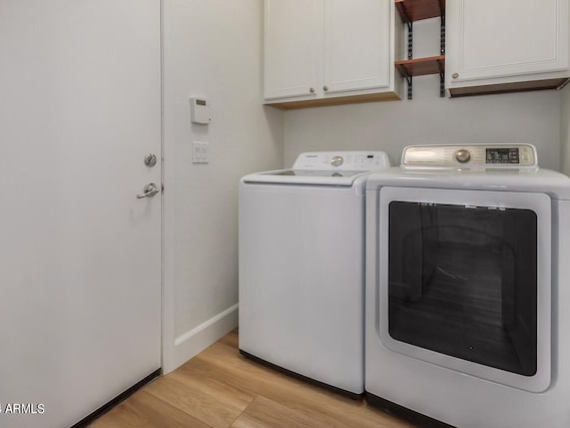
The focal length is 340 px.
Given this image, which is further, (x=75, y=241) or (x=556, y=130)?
(x=556, y=130)

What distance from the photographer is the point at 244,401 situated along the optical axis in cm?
149

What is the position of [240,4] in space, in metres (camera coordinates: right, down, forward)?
(-0.27, -1.30, 2.08)

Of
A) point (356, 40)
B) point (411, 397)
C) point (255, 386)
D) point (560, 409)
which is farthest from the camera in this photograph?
point (356, 40)

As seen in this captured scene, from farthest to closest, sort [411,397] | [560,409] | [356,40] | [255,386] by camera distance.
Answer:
[356,40]
[255,386]
[411,397]
[560,409]

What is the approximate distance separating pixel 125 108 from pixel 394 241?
4.08 ft

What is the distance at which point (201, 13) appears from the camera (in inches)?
70.8

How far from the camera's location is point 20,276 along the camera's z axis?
1.13 metres

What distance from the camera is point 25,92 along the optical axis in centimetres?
112

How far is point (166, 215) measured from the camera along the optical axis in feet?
5.42

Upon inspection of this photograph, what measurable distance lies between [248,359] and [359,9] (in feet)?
6.66

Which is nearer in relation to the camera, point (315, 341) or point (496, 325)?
point (496, 325)

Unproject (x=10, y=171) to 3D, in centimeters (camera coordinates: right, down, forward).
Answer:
(-87, -13, 109)

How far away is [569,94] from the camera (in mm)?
1555

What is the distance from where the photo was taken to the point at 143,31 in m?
1.50

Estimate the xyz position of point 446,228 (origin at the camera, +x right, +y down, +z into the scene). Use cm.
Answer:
(59, 5, 122)

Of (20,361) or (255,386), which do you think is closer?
(20,361)

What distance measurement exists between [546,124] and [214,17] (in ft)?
6.23

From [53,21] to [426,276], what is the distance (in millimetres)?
1615

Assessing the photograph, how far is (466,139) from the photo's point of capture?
6.40 ft

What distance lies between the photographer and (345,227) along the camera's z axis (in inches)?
56.2

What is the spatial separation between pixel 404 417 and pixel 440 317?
18.4 inches

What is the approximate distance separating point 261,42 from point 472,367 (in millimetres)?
2201
